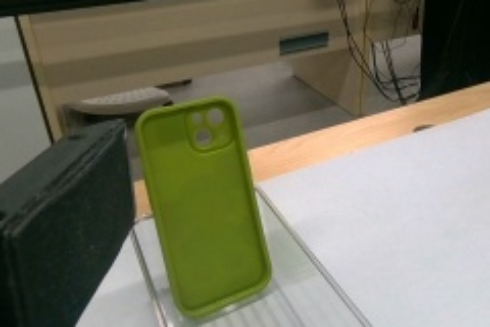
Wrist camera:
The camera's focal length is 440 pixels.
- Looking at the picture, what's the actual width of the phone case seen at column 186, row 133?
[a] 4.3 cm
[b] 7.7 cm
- b
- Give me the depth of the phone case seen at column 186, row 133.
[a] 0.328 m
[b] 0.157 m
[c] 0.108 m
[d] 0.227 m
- a
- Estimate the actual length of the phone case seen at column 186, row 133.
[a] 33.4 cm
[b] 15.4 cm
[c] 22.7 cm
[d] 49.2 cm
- b
